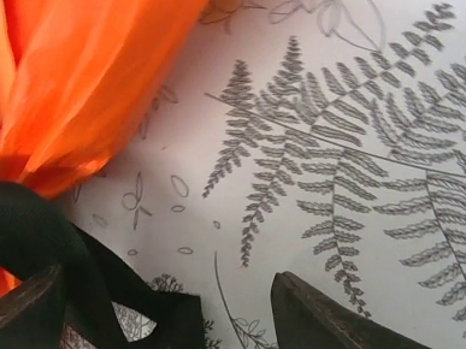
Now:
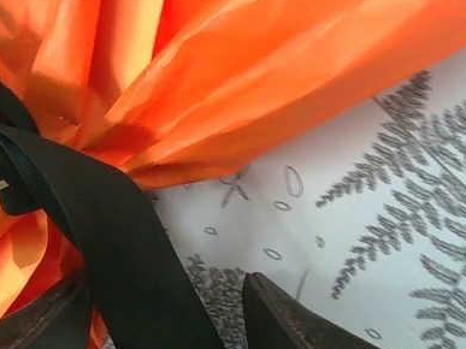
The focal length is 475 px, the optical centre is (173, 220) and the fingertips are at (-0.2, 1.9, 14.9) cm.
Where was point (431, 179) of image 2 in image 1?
[279, 139]
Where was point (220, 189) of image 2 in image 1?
[129, 215]
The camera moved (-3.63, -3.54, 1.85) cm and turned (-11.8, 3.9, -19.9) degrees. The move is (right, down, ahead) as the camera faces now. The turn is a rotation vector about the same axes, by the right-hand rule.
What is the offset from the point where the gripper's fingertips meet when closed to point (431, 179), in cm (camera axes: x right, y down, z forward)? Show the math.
In image 1: (279, 139)
Lens distortion: small
Without the rotation = (279, 139) rotated by (11.8, -3.9, 19.9) degrees = (289, 75)
Disparity in x = 289 - 431 = -142 px
Pixels from centre = 289 - 173 = 116 px
Depth = (focal length * move right - pixels from centre * move ahead) / disparity = (475 * (-3.63) - 116 * 1.85) / (-142) = (-1724.25 - 214.6) / (-142) = -1938.85 / (-142) = 13.7 cm
Right of the camera = (x - centre x) * depth / focal length = (431 - 173) * 13.7 / 475 = 7.4 cm
Down from the camera = (y - centre y) * depth / focal length = (179 - 220) * 13.7 / 475 = -1.2 cm
Offset = (right, down, depth) - fingertips = (7.4, -1.2, 13.7) - (-0.2, 1.9, 14.9) = (7.6, -3.1, -1.2) cm
Between the fingers? no
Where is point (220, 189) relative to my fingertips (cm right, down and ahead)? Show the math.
In image 1: (129, 215)
Lens distortion: small
Without the rotation = (129, 215) rotated by (11.8, -3.9, 19.9) degrees = (117, 96)
Disparity in x = 117 - 220 = -103 px
Pixels from centre = 117 - 173 = -56 px
Depth = (focal length * move right - pixels from centre * move ahead) / disparity = (475 * (-3.63) - (-56) * 1.85) / (-103) = (-1724.25 - (-103.6)) / (-103) = -1620.65 / (-103) = 15.7 cm
Right of the camera = (x - centre x) * depth / focal length = (220 - 173) * 15.7 / 475 = 1.6 cm
Down from the camera = (y - centre y) * depth / focal length = (189 - 220) * 15.7 / 475 = -1.0 cm
Offset = (right, down, depth) - fingertips = (1.6, -1.0, 15.7) - (-0.2, 1.9, 14.9) = (1.8, -2.9, 0.8) cm
Between the fingers? no
